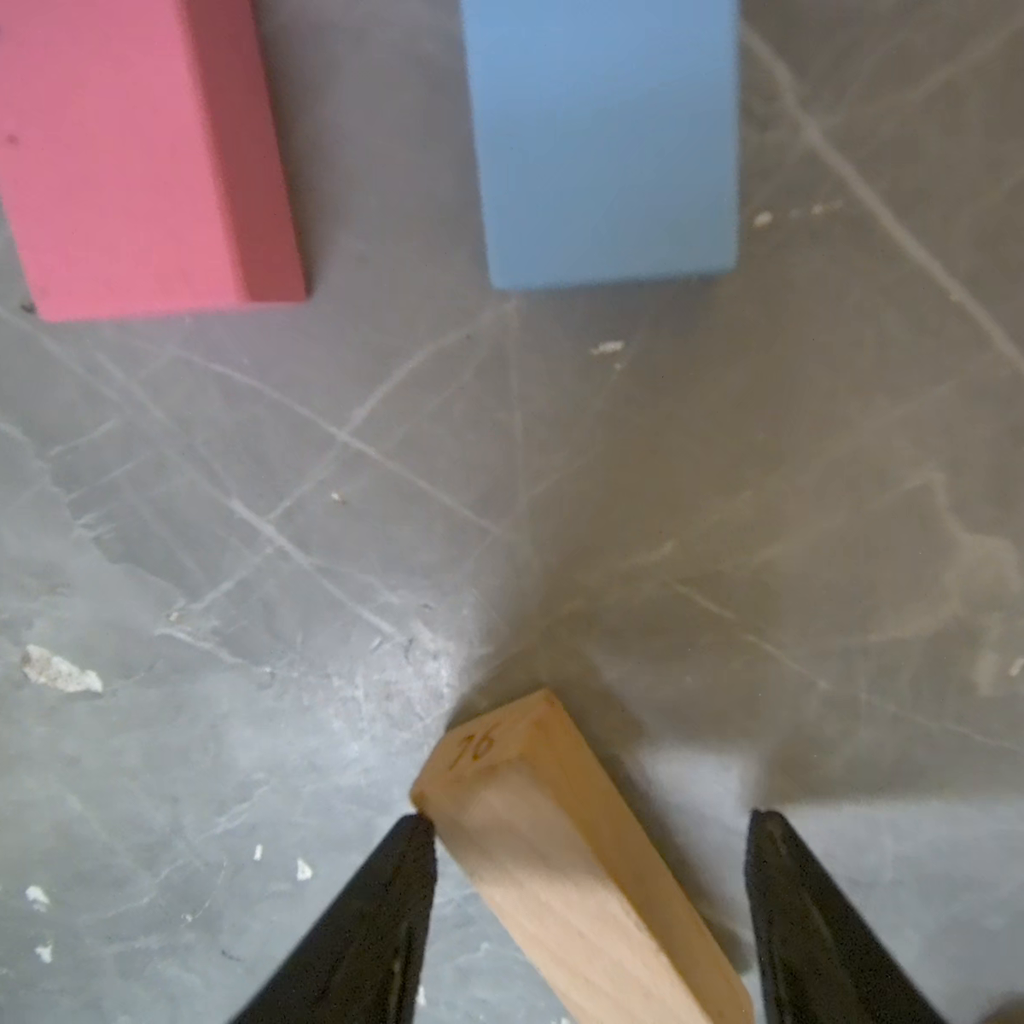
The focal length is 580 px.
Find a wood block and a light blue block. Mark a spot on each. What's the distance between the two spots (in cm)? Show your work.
Wood block: at (514, 791), depth ≈ 8.6 cm
Light blue block: at (605, 83), depth ≈ 6.1 cm
Offset across the image ≈ 8.2 cm
Depth offset = 8.6 - 6.1 = 2.5 cm
Straight-line distance = √(offset across the image² + depth offset²) = √(8.2² + 2.5²) = 8.6 cm
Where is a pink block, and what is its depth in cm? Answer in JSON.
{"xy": [116, 94], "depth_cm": 6.6}
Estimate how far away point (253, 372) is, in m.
0.089
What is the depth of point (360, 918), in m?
0.069
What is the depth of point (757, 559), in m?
0.091
